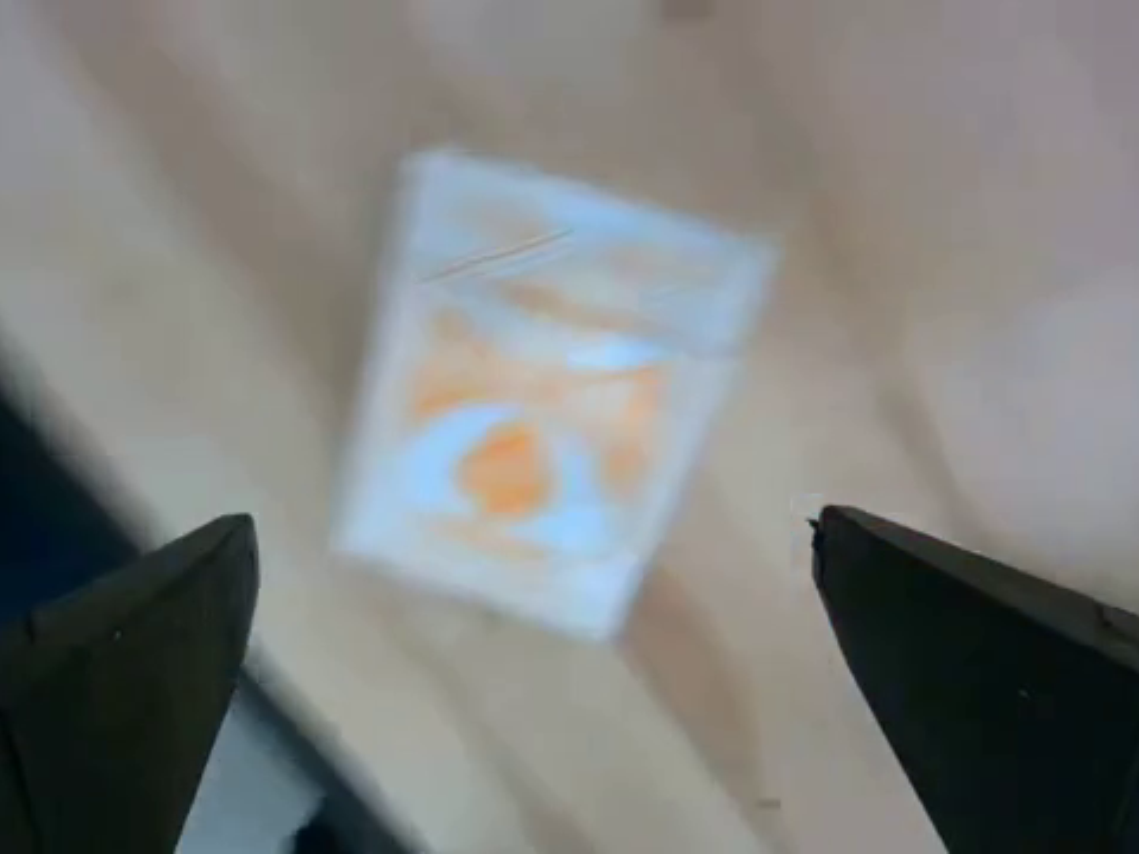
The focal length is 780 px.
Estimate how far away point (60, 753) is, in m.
0.06
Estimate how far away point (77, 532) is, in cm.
22.0
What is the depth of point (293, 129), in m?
0.16
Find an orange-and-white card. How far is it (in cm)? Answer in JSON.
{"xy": [546, 392], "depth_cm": 15.1}
